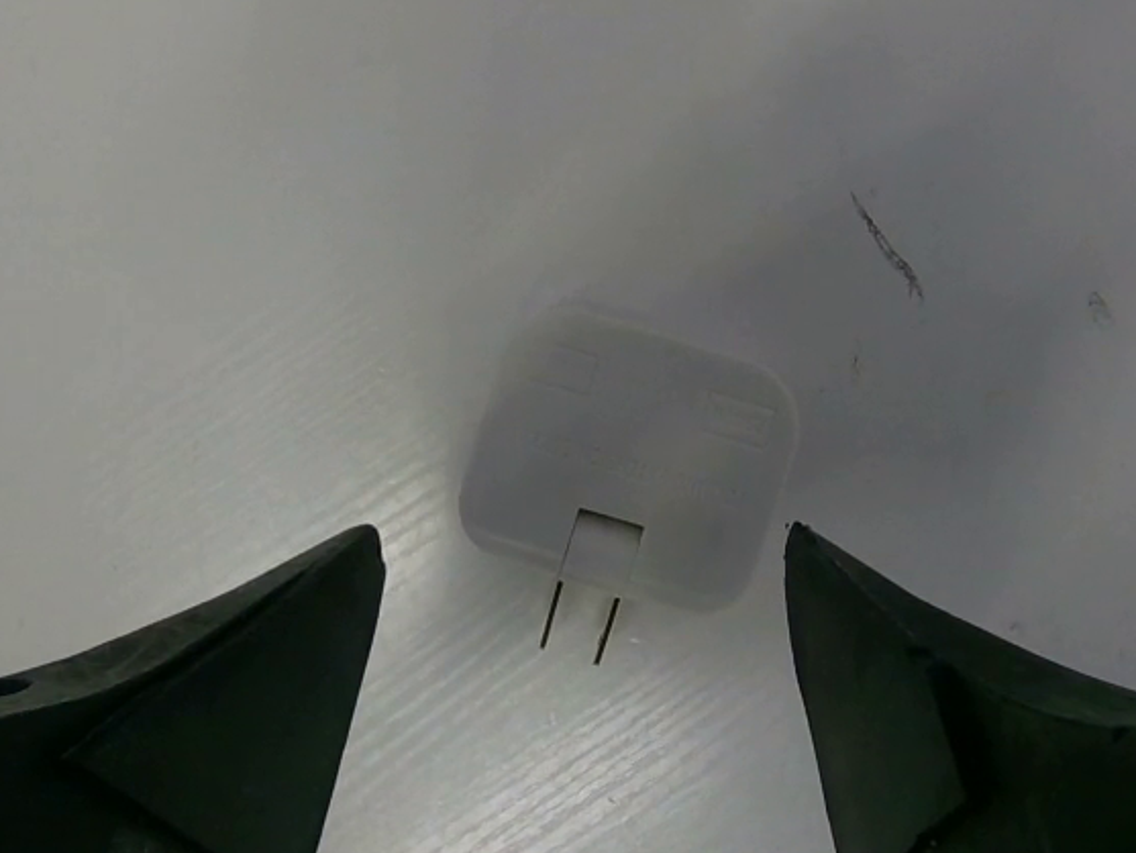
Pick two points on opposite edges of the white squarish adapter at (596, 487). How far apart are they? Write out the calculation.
Physical size ≈ 6.7 cm
Edges: (477, 445), (762, 545)
Apparent size = √((762 − 477)² + (545 − 445)²) = 302 px
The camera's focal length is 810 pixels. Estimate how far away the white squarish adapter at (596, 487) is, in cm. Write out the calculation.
Depth = focal length × physical size ÷ apparent size = 810 × 6.7 ÷ 302 = 18.0 cm
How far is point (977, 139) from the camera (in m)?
0.172
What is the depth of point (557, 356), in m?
0.177
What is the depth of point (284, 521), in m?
0.184
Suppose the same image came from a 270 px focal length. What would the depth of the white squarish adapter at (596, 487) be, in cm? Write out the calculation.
Depth = focal length × physical size ÷ apparent size = 270 × 6.7 ÷ 302 = 6.0 cm
